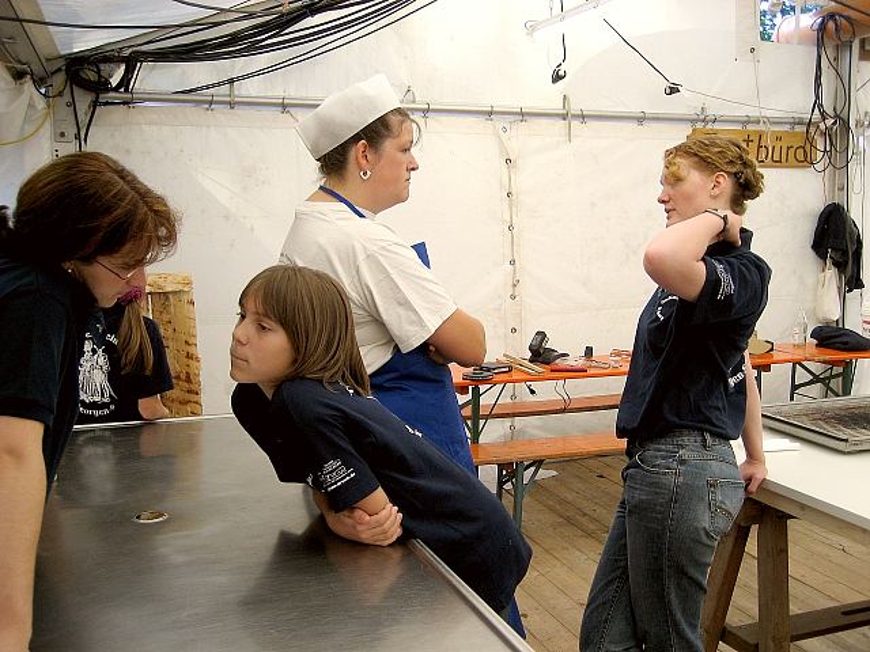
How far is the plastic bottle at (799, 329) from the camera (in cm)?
560.9
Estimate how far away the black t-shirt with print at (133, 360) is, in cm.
235.9
